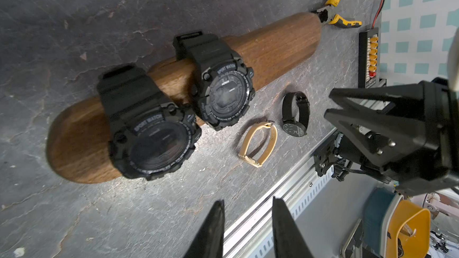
(1) In the end effector frame, what up/down move lines me up with the long brown wooden stand at x=282, y=41? Tell me briefly.
Solution: 2.6 inches up in the wrist view.
(2) In the approach direction, what's the distance between the fingertips and the long brown wooden stand at x=282, y=41? Tell me briefly.
Solution: 4.7 inches.
(3) In the photo, does the long brown wooden stand at x=282, y=41 appear to the left of the hand? Reply YES or NO.
Solution: NO
